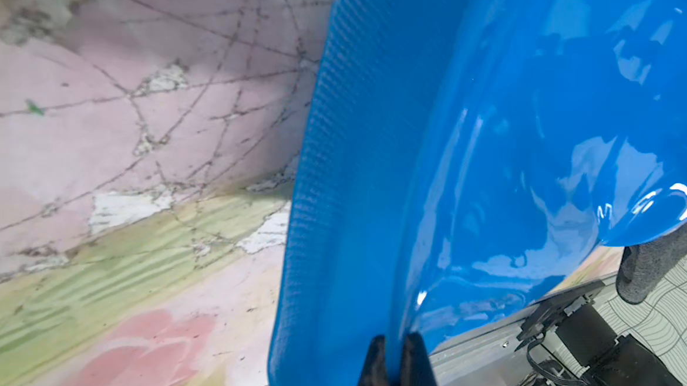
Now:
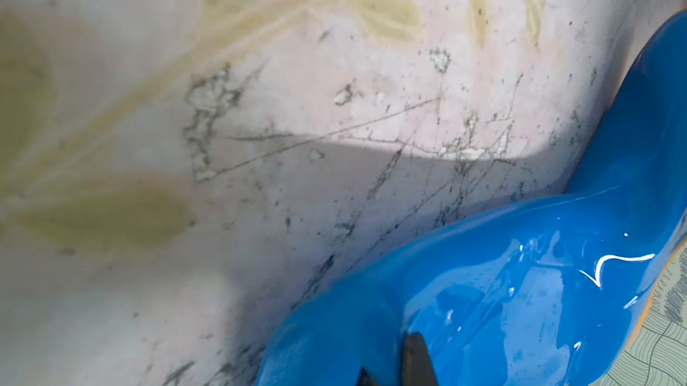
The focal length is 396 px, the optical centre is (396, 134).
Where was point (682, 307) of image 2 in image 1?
out of view
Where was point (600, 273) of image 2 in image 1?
out of view
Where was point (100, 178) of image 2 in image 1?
out of view
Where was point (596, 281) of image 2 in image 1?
out of view
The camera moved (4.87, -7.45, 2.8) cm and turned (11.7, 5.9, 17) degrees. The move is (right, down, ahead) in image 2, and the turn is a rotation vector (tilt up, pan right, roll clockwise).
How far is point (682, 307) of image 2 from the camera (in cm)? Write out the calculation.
Match in image 1: out of view, so can't triangulate
Depth ≈ 67.0 cm
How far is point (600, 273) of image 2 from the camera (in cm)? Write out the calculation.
Match in image 1: out of view, so can't triangulate
Depth ≈ 18.5 cm
